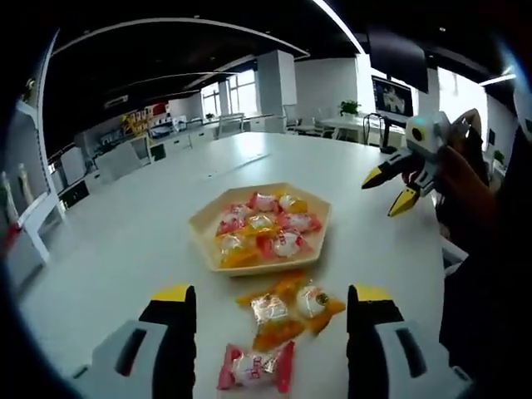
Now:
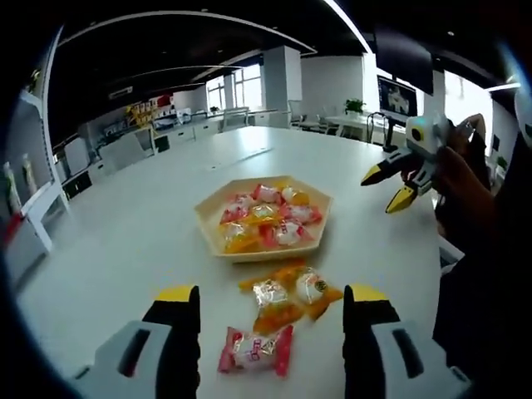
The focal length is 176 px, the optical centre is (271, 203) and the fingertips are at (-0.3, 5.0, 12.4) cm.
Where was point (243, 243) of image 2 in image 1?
[241, 256]
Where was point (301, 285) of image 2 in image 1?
[301, 299]
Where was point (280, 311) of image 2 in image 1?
[281, 326]
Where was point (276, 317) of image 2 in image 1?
[277, 333]
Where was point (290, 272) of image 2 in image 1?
[290, 285]
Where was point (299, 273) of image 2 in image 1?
[299, 287]
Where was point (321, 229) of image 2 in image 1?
[321, 238]
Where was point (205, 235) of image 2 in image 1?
[201, 249]
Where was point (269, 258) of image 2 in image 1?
[267, 271]
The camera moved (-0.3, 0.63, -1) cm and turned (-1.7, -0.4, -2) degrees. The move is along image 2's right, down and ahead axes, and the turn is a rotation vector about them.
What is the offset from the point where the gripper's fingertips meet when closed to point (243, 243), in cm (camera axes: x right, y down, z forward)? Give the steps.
Same point in image 1: (241, 256)
Lens distortion: small
Without the rotation = (241, 256) rotated by (1.7, 0.4, 2) degrees = (241, 249)
Disparity in y = 249 - 243 = 6 px, too small to triangulate
Depth ~ 20.7 cm
Right of the camera = (x - centre x) * depth / focal length = (243 - 271) * 20.7 / 176 = -3.3 cm
Down from the camera = (y - centre y) * depth / focal length = (243 - 203) * 20.7 / 176 = 4.7 cm
Offset = (right, down, depth) - fingertips = (-3.3, 4.7, 20.7) - (-0.3, 5.0, 12.4) = (-3.0, -0.3, 8.3) cm
Would closing now pinch that exact spot? no
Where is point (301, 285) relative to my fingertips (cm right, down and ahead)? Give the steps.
Same point in image 1: (301, 299)
Lens distortion: too large to triangulate
Depth ~ 16.2 cm
Right of the camera ~ 3.0 cm
Down from the camera ~ 8.3 cm
Offset = (right, down, depth) - fingertips = (3.0, 8.3, 16.2) - (-0.3, 5.0, 12.4) = (3.3, 3.3, 3.8) cm
Would closing now pinch that exact spot? no
